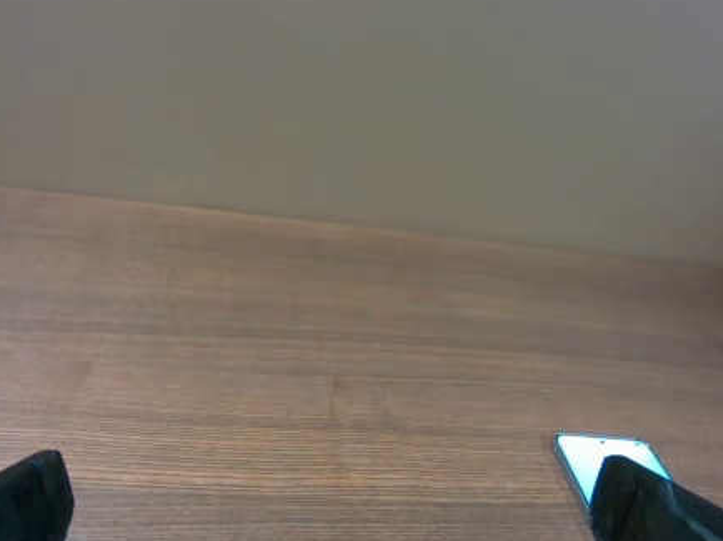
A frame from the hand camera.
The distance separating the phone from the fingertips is 31.6 centimeters.
